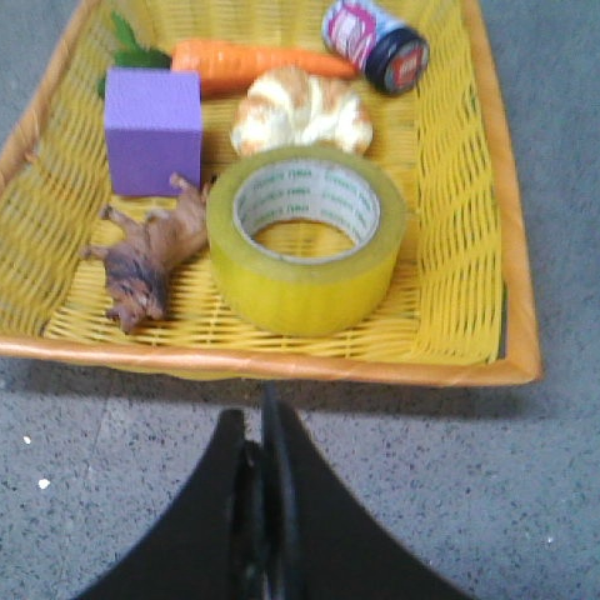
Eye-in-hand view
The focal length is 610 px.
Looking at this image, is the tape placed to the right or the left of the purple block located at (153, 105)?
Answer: right
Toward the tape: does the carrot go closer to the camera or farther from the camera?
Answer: closer
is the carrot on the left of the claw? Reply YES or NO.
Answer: YES.
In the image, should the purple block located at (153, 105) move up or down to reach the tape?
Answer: down
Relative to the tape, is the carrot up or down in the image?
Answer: up
